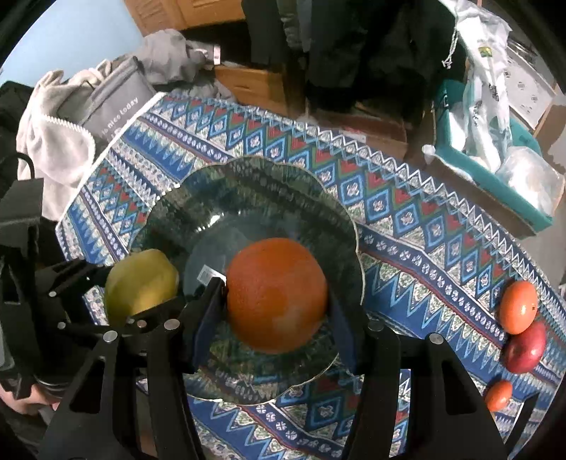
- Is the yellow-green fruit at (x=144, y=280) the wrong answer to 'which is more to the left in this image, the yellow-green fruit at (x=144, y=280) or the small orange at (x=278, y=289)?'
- No.
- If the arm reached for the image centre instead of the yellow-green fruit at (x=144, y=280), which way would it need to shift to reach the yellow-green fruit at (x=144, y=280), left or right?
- Left.
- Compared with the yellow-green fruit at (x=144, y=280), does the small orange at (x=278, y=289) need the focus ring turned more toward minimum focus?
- Yes.
